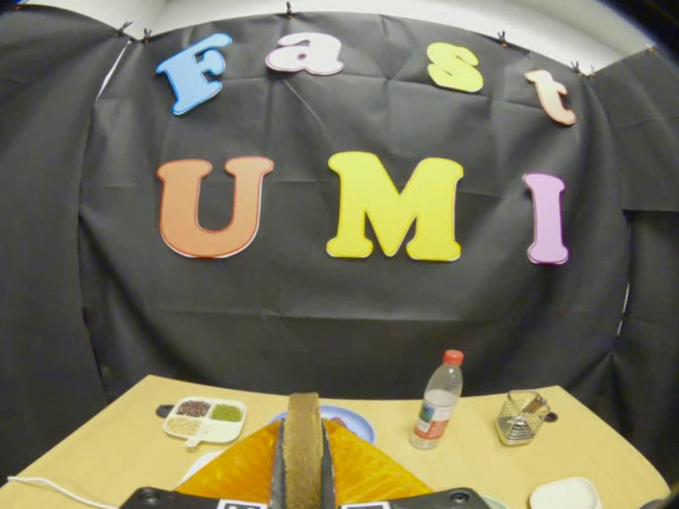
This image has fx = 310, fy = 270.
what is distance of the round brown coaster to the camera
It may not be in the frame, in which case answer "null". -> null
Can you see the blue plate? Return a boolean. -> true
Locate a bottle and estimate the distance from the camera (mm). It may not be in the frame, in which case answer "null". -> column 437, row 403, 444 mm
